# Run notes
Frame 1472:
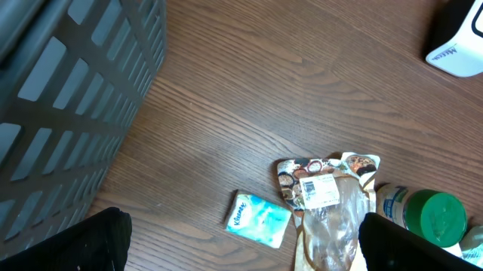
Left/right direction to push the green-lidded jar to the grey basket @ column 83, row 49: left.
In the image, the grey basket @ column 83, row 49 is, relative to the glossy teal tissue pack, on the left.
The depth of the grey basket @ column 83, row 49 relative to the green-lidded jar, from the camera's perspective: closer.
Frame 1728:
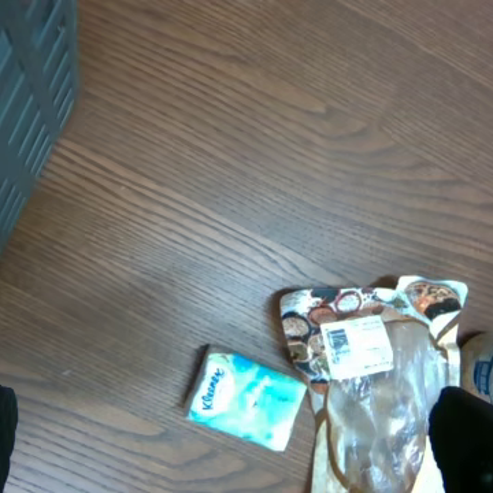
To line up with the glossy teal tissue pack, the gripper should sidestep right.
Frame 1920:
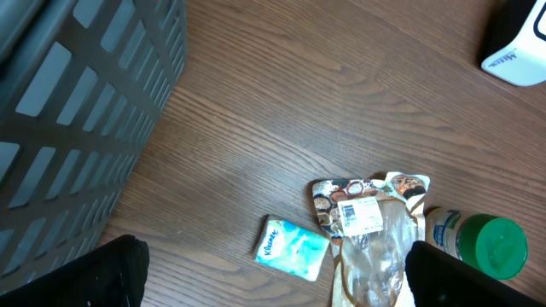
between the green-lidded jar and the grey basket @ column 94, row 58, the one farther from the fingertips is the green-lidded jar.
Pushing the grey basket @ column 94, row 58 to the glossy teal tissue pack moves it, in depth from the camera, farther
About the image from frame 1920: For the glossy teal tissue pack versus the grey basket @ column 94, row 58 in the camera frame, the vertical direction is down.
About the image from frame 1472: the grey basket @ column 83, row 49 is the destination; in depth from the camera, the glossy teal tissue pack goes closer
